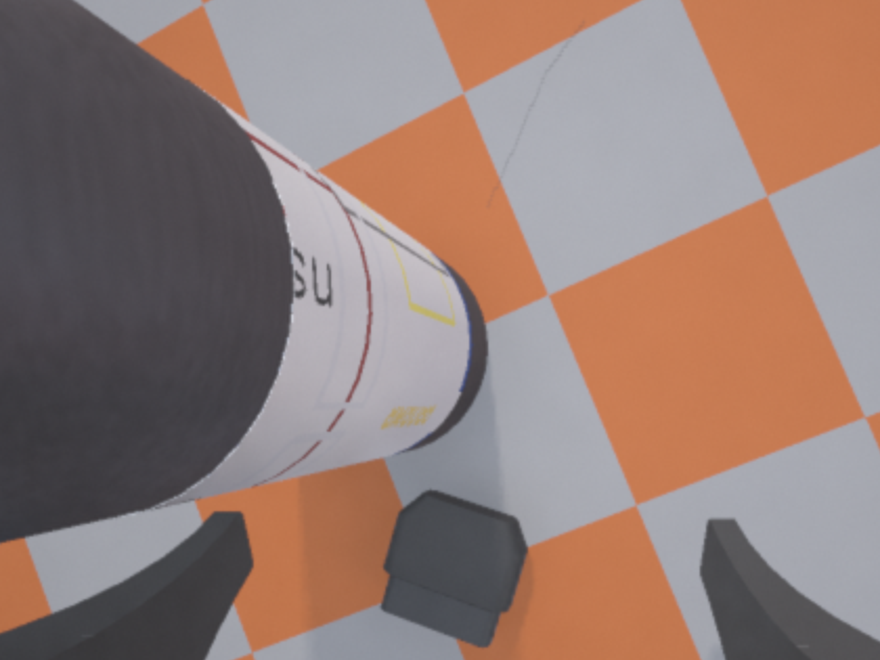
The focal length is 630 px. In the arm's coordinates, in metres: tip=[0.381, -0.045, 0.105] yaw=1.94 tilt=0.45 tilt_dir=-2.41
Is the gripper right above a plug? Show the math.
Plug: pixel (453, 566)
Spot straight below the gripper: (512, 509)
Offset right in the picture: about -0.011 m
Offset up in the picture: about -0.011 m
Picture right, in the arm's axes = (cos(yaw), sin(yaw)) = (cos(1.94), sin(1.94)) = (-0.361, 0.933)
Picture up, in the arm's axes = (-sin(yaw), cos(yaw)) = (-0.933, -0.361)
Move = offset right * picture right + offset up * picture up = -0.011 * (-0.361, 0.933) + (-0.011) * (-0.933, -0.361) = (0.014, -0.006) m
Target = tip + move = (0.381, -0.045) + (0.014, -0.006) = (0.395, -0.051) m
Distance to move = sqrt(0.014^2 + (-0.006)^2) = 0.015 m
Lined up (within 0.02 m)? 0.015 < 0.02, so yes
